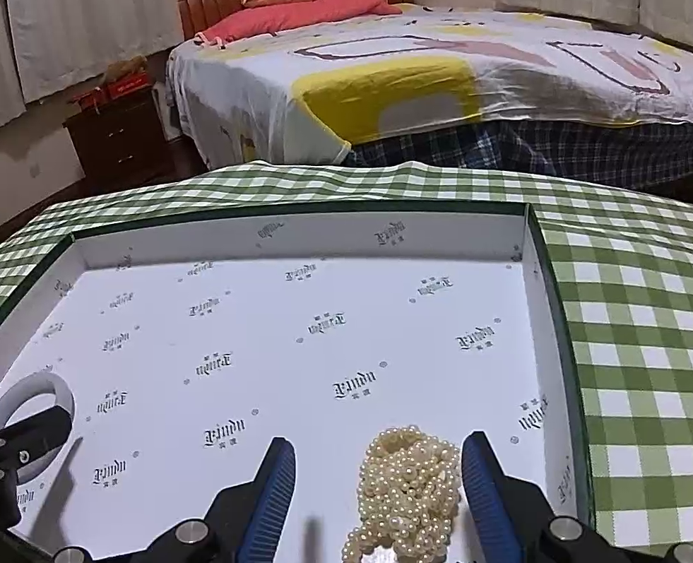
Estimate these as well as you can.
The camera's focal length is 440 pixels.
- Can you measure the spot at column 245, row 86 to the spot at column 189, row 32? Give it in cm.
- I get 190.5 centimetres.
- Can you measure the spot at column 341, row 21 to the spot at column 629, row 447? Give it in cm.
- I get 200.9 centimetres.
- Can you measure the spot at column 272, row 292 to the spot at column 309, row 215? Give it in cm.
- I get 4.9 centimetres.
